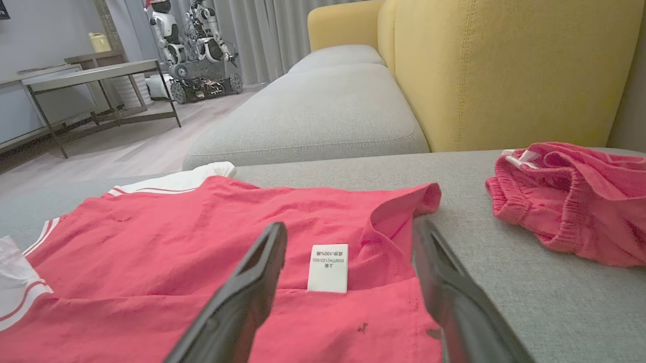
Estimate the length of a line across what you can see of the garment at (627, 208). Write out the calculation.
Actual span ≈ 7.9 cm
Endpoints: (612, 266), (641, 157)
Apparent span = √((641 - 612)² + (266 - 157)²) = 113 px
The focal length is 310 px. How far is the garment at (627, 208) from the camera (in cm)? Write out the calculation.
Depth = focal length · actual span / apparent span = 310 · 7.9 / 113 = 21.7 cm
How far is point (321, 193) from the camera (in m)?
0.34
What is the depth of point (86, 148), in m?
2.06
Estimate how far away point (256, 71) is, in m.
3.70
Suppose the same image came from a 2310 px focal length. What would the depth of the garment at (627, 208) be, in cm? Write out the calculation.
Depth = focal length · actual span / apparent span = 2310 · 7.9 / 113 = 161.5 cm
